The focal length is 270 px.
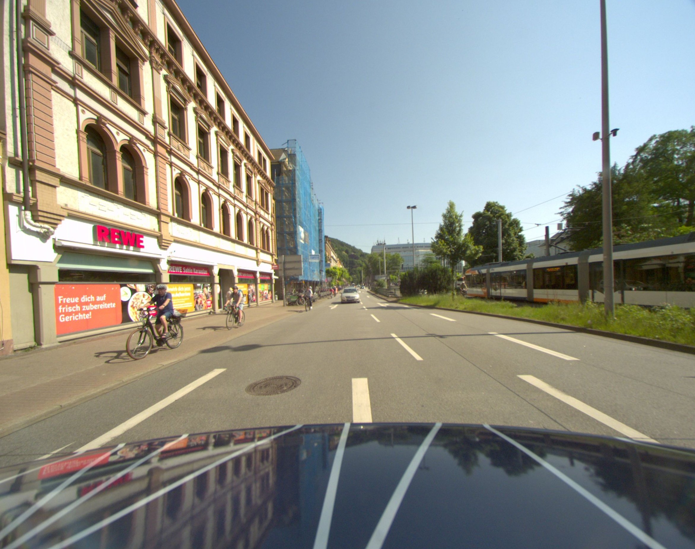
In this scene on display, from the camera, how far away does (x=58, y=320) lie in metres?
8.09

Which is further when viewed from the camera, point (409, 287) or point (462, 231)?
point (409, 287)

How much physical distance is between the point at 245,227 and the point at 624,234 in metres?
29.0

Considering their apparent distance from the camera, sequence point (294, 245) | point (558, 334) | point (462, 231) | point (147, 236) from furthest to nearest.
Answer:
point (294, 245) → point (462, 231) → point (147, 236) → point (558, 334)

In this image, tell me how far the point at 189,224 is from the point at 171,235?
5.17 ft

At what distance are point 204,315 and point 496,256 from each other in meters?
44.9

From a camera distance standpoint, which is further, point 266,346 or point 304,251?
point 304,251

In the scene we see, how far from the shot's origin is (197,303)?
1532 cm

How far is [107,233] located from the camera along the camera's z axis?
9.48 m

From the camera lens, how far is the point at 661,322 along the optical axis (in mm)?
6985

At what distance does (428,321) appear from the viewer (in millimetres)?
11911

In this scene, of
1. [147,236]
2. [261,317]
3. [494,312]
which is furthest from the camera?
[261,317]

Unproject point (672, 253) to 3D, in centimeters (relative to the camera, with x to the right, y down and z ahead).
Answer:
(1275, -82, 1062)

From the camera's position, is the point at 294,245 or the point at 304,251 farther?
the point at 294,245

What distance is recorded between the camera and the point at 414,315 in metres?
14.5

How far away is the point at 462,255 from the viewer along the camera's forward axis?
60.3 feet

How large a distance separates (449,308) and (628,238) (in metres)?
15.6

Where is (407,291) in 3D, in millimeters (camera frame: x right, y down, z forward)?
(5460, 1592, 24554)

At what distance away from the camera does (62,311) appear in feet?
26.9

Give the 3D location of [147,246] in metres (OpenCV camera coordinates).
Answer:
(-8.49, -1.19, 11.55)

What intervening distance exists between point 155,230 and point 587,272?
21.7 m

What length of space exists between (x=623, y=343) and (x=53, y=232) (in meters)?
15.9

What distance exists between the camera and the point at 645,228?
76.3ft
